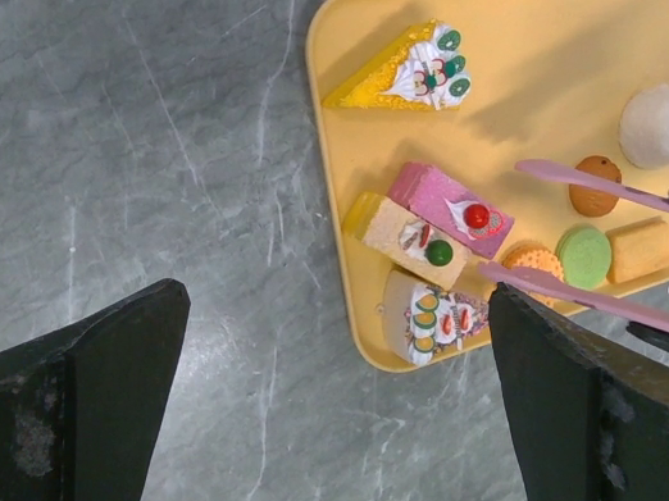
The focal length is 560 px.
Compare the pink cake and the yellow tray located at (587, 33): which one is closer to the gripper's fingertips?
Answer: The pink cake.
In the picture, would the yellow cake slice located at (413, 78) be moved right or left to get to the yellow tray located at (587, 33)?
Answer: Right.
Does the gripper overshoot the yellow cake slice with its fingertips when it advances 0.28 meters in its pointing direction?
Answer: Yep.
Does the yellow cake slice need to move down or up in the image so that it reaches the pink cake?
Answer: Down.
